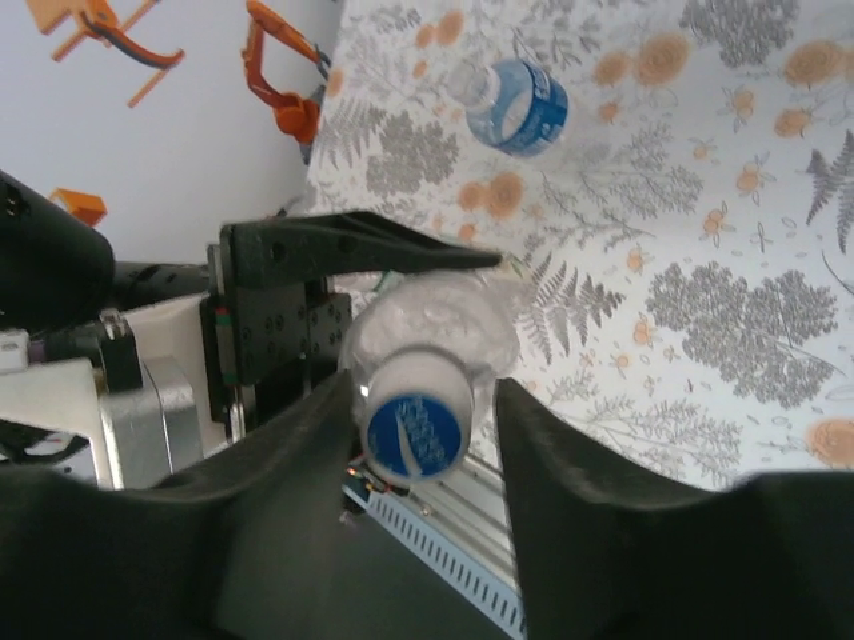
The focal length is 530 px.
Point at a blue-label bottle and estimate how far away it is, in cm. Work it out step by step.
Position in the image: (518, 107)
Edges: (509, 155), (546, 73)
Size in pixels = sqrt((546 - 509)^2 + (155 - 73)^2) = 90 px
Physical size ≈ 6.2 cm
Depth = focal length * physical size / size in pixels = 530 * 6.2 / 90 = 36.5 cm
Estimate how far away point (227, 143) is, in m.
0.745
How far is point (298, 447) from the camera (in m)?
0.091
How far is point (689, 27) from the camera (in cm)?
40.4
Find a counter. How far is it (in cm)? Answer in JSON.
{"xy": [694, 267], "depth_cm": 39.0}
